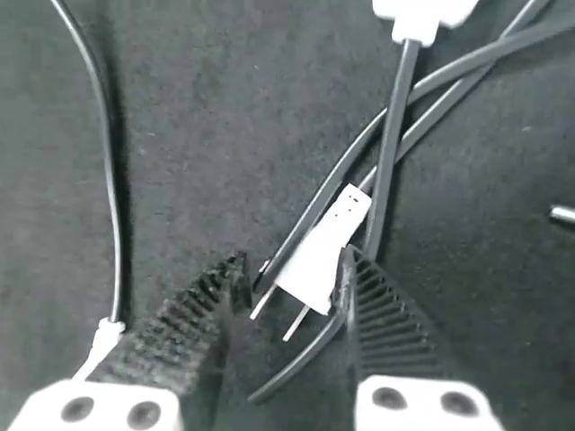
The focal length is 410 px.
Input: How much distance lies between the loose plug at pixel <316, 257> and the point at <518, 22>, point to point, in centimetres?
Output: 8.9
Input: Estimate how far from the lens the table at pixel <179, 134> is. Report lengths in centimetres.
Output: 14.0
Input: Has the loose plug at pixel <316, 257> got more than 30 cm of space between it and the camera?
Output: nope
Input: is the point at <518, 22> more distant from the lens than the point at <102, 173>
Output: nope
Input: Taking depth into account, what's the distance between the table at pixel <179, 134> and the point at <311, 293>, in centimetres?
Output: 7.0
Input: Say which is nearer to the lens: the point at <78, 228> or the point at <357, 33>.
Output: point at <357, 33>
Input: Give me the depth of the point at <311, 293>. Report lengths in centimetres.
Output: 13.1
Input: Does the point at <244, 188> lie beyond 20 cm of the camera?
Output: nope
